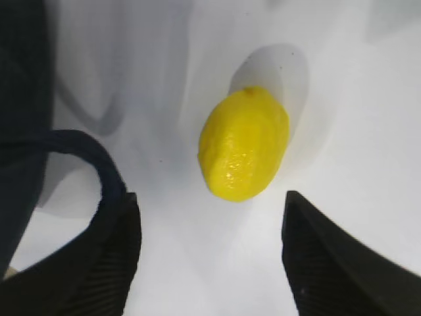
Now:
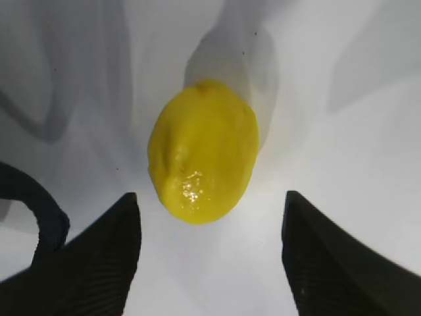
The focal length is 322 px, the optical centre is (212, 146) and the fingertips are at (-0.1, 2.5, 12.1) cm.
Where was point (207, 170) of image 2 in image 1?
[250, 154]
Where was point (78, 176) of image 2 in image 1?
[125, 167]
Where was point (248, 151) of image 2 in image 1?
[281, 143]
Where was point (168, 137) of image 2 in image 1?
[221, 127]
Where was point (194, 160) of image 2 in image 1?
[240, 145]
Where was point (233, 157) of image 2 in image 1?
[270, 146]
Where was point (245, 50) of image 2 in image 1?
[283, 65]
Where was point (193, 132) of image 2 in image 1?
[241, 124]
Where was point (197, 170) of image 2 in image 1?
[242, 153]
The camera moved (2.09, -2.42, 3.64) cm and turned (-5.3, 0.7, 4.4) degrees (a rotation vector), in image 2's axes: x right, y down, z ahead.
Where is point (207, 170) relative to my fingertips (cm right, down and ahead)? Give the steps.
Same point in image 1: (250, 154)
Lens distortion: small
Corrected for the turn = (250, 154) rotated by (5.3, -0.7, -4.4) degrees = (245, 121)
Disparity in y = 121 - 170 = -49 px
Pixels from centre = 121 - 146 = -25 px
Depth = (focal length × move down - pixels from centre × move ahead) / disparity = (322 × (-2.42) - (-25) × 3.64) / (-49) = (-779.24 - (-91)) / (-49) = -688.24 / (-49) = 14.0 cm
Right of the camera = (x - centre x) × depth / focal length = (207 - 212) × 14.0 / 322 = -0.2 cm
Down from the camera = (y - centre y) × depth / focal length = (170 - 146) × 14.0 / 322 = 1.0 cm
Offset = (right, down, depth) - fingertips = (-0.2, 1.0, 14.0) - (-0.1, 2.5, 12.1) = (-0.1, -1.5, 1.9) cm
Between the fingers? no
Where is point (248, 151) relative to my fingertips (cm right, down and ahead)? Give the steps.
Same point in image 1: (281, 143)
Lens distortion: small
Corrected for the turn = (281, 143) rotated by (5.3, -0.7, -4.4) degrees = (276, 108)
Disparity in y = 108 - 151 = -43 px
Pixels from centre = 108 - 146 = -38 px
Depth = (focal length × move down - pixels from centre × move ahead) / disparity = (322 × (-2.42) - (-38) × 3.64) / (-43) = (-779.24 - (-138.32)) / (-43) = -640.92 / (-43) = 14.9 cm
Right of the camera = (x - centre x) × depth / focal length = (248 - 212) × 14.9 / 322 = 1.7 cm
Down from the camera = (y - centre y) × depth / focal length = (151 - 146) × 14.9 / 322 = 0.2 cm
Offset = (right, down, depth) - fingertips = (1.7, 0.2, 14.9) - (-0.1, 2.5, 12.1) = (1.8, -2.3, 2.8) cm
Between the fingers? no
